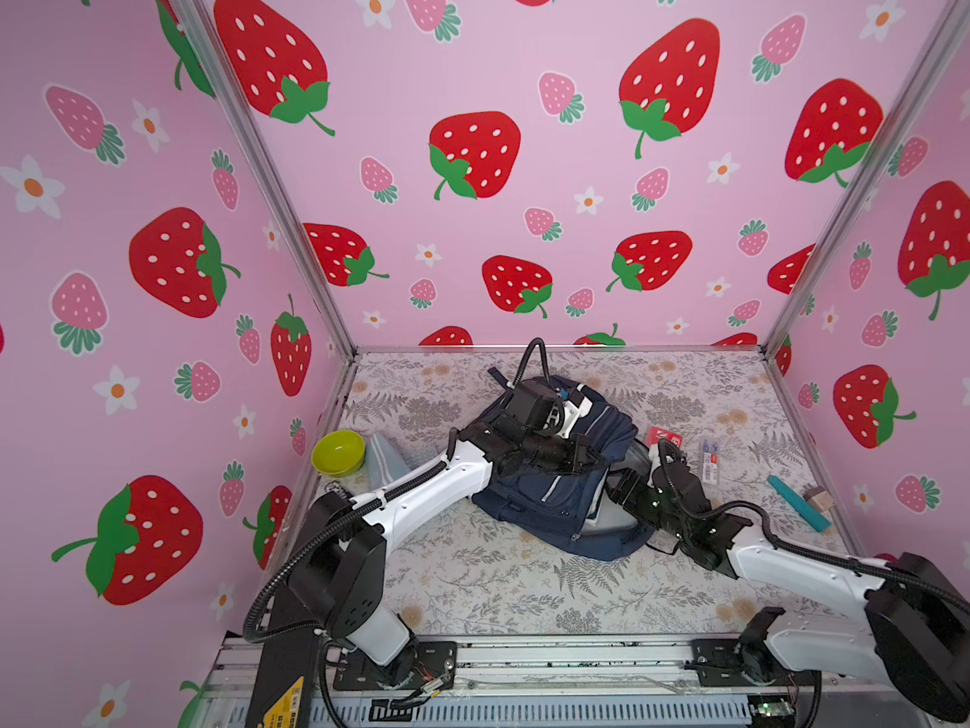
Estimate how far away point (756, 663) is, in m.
0.656
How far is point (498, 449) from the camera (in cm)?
60.5
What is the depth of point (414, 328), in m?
1.233
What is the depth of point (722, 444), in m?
1.045
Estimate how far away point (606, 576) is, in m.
0.854
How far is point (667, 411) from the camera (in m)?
1.108
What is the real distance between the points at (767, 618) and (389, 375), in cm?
98.8
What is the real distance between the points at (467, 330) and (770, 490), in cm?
85.0
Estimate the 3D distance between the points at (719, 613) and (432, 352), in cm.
92.0
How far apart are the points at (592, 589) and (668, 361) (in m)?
0.652
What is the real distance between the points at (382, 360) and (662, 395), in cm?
76.5
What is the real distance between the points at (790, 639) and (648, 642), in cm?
25.9
